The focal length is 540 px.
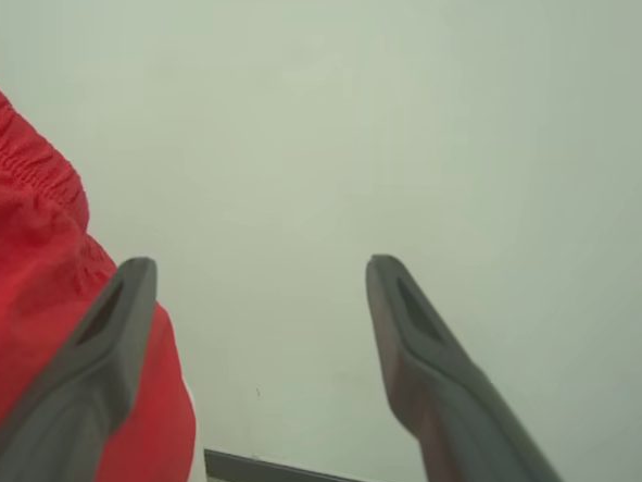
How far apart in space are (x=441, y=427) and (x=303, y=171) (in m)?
0.468

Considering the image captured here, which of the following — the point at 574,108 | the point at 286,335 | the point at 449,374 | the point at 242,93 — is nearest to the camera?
the point at 449,374

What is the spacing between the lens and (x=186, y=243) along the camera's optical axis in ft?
2.034

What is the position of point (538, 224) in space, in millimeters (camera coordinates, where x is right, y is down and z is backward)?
(189, -14, -478)

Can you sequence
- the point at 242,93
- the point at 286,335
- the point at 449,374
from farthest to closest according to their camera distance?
the point at 286,335, the point at 242,93, the point at 449,374

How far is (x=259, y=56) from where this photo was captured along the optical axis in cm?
50.4

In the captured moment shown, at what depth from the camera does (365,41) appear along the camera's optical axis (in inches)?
18.43

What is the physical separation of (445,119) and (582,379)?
28.1 centimetres

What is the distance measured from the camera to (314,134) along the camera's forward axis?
51.6cm

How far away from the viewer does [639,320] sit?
0.479m

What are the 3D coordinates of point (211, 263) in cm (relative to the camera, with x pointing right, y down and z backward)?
(-12.9, 2.6, -61.9)

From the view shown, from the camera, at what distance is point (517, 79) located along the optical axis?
44.0 cm

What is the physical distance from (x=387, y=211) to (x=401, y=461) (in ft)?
1.044

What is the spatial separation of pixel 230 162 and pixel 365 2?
0.204m

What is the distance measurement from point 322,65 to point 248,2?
3.52 inches

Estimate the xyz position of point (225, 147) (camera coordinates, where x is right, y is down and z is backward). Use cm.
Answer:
(-10.0, -9.8, -55.5)

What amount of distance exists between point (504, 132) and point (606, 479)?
37.7 centimetres

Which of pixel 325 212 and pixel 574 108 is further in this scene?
pixel 325 212

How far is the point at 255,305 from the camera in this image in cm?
61.9

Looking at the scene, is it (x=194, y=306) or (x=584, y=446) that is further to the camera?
(x=194, y=306)

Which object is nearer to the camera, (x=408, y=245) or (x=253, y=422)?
(x=408, y=245)

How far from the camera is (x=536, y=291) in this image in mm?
501

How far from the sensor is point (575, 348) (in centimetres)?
51.0
